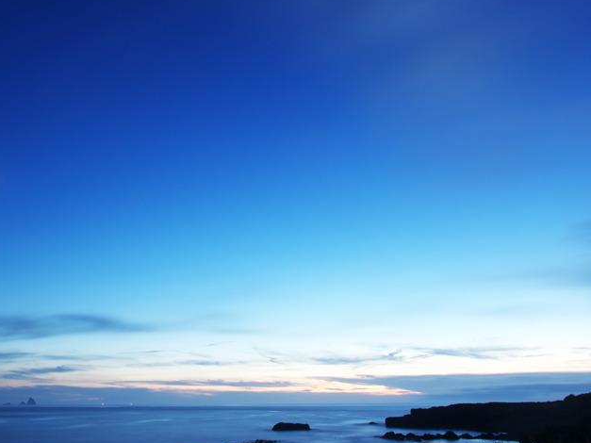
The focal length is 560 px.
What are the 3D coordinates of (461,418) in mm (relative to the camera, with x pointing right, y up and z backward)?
(15973, -19439, -58506)

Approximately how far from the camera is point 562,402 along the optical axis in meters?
50.1

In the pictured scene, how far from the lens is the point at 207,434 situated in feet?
218

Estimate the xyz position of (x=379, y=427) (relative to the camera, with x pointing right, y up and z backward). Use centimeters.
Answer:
(1047, -2703, -7626)

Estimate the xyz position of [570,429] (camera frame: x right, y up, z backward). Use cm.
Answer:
(1074, -825, -2407)

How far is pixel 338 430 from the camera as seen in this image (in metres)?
73.0

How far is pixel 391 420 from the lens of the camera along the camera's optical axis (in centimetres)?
7140

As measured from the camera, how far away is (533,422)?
155 feet

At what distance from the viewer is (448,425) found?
58.9 metres

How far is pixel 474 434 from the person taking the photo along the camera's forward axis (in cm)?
4899

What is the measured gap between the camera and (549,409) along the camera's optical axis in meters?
51.9

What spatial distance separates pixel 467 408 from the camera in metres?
59.0
